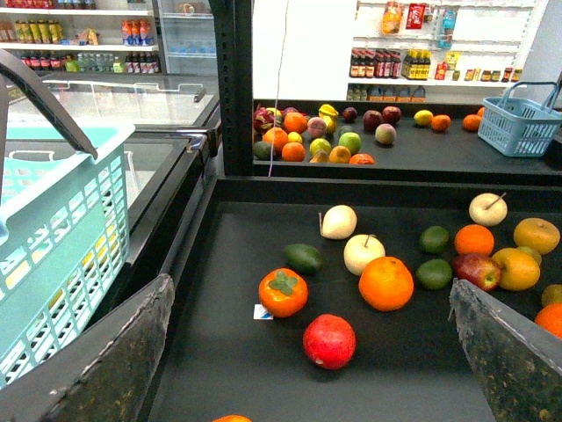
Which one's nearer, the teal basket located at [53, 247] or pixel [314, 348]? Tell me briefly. I'd say the teal basket located at [53, 247].
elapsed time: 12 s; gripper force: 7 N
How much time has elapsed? 12 seconds
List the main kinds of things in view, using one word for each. Fruit, baskets, bottles, shelves, counter, gripper
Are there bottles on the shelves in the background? Yes, there are bottles on the shelves in the background.
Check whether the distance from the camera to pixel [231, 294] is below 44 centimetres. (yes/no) No
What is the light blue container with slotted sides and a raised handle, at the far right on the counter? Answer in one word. Basket
